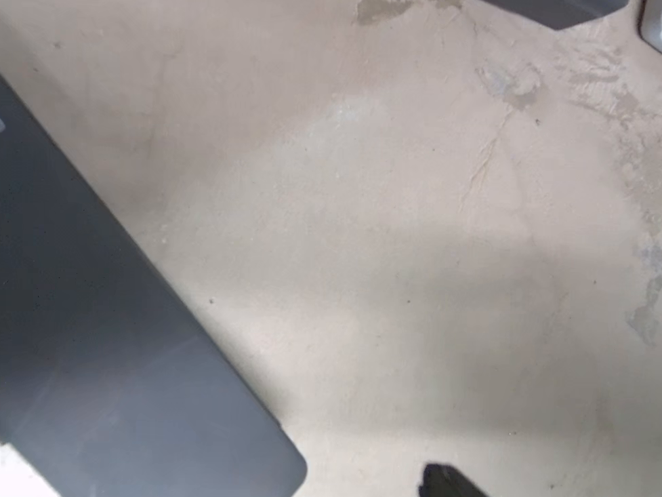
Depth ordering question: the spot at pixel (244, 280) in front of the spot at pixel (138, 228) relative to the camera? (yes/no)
No.

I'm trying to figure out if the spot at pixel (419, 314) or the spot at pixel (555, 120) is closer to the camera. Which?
The spot at pixel (419, 314).

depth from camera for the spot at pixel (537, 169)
27.9 centimetres.

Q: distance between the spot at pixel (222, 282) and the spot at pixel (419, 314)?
10.2 centimetres.

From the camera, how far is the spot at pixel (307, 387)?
20.6 centimetres.

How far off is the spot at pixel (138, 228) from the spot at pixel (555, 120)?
23.2 centimetres.

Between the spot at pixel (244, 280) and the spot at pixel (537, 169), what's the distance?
17.6 centimetres.

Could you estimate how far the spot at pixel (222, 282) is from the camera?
18.2 centimetres.

